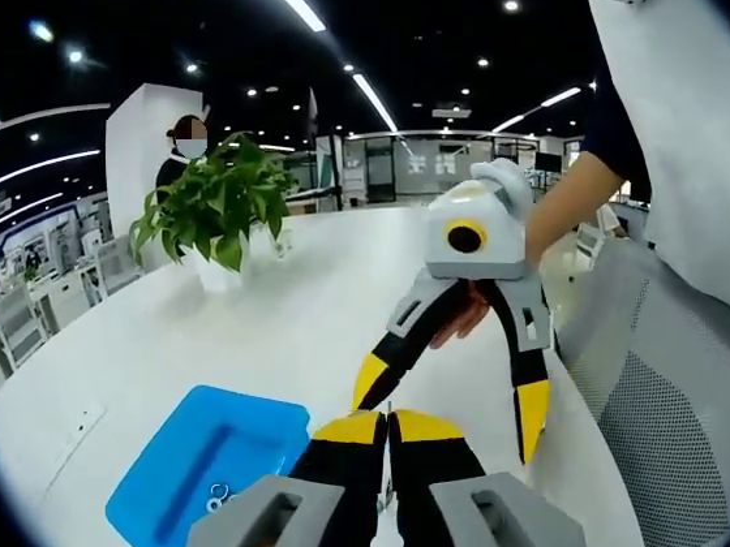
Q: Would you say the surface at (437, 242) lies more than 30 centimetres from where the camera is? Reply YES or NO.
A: NO
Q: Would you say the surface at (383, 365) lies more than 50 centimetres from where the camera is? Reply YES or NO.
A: NO
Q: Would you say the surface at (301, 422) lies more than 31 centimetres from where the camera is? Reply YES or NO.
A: NO
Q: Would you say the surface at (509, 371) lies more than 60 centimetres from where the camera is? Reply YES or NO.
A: NO
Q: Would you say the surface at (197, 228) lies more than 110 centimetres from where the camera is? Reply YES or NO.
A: NO
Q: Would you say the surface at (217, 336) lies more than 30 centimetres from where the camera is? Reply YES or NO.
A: YES
